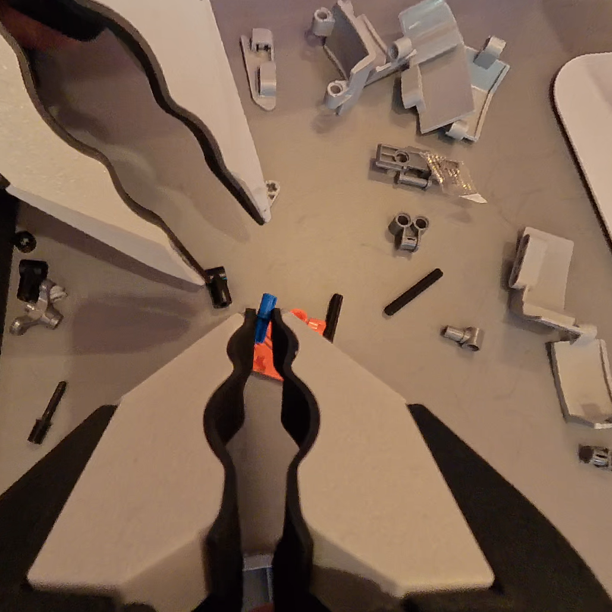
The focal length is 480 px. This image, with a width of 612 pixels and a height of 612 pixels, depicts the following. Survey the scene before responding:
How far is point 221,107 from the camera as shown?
143mm

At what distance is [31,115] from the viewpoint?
12.3 cm

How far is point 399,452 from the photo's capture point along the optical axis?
0.083 metres

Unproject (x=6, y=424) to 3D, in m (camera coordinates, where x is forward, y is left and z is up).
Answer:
(0.157, 0.106, -0.043)

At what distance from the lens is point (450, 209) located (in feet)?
0.755

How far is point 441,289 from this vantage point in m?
0.214

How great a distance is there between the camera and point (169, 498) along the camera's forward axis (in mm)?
70

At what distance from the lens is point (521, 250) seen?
0.714 ft

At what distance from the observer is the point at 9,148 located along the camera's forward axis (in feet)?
0.405

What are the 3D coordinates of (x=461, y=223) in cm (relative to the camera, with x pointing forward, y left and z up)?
(22.8, -6.9, 3.5)

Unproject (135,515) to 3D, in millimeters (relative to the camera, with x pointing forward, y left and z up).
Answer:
(67, 26, -32)

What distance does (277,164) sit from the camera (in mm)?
220
